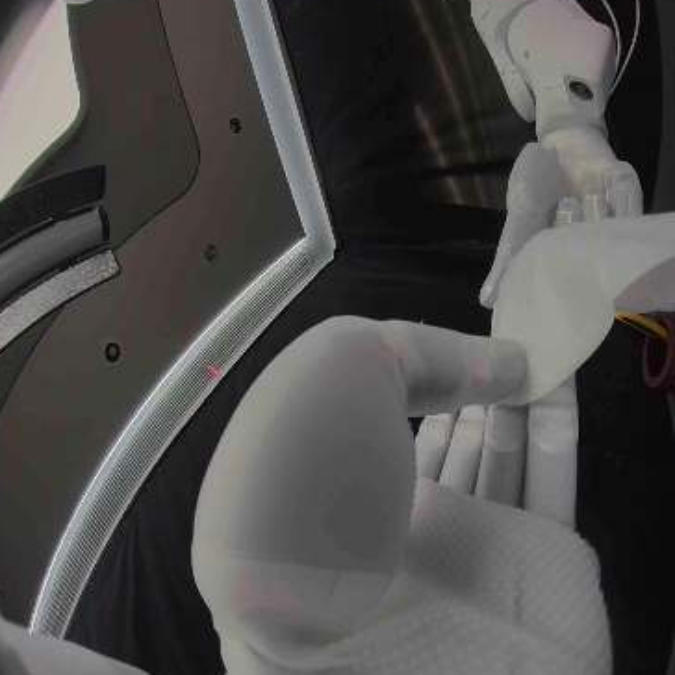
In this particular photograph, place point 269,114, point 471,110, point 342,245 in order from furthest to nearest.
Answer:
point 342,245, point 269,114, point 471,110

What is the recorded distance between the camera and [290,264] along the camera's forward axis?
155.2 centimetres

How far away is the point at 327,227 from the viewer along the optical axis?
5.584 feet

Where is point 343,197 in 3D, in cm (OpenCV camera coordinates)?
(2.4, -71.9, 154.1)

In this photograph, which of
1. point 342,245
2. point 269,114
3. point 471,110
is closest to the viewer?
point 471,110

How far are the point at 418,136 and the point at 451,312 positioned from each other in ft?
2.27

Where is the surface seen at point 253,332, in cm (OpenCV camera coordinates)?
(-49.2, -2.5, 144.5)

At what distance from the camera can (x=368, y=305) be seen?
1229mm

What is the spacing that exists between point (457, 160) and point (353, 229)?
0.79m

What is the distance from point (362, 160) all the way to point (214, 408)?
4.328 ft

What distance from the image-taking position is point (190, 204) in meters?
1.07

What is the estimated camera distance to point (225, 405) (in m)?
1.19

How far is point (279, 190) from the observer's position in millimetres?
1401

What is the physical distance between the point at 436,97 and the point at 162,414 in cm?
174.8

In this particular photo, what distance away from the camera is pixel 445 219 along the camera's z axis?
45.00 inches

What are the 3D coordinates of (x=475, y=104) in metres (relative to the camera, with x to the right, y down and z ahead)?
(0.519, -0.778, 0.763)

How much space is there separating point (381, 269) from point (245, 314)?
787 mm

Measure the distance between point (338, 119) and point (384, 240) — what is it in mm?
635

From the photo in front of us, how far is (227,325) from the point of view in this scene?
133.9 cm

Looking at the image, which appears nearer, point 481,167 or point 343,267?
point 481,167

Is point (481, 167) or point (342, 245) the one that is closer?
point (481, 167)

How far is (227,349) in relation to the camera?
135.6 centimetres

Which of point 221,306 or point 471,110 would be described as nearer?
point 471,110
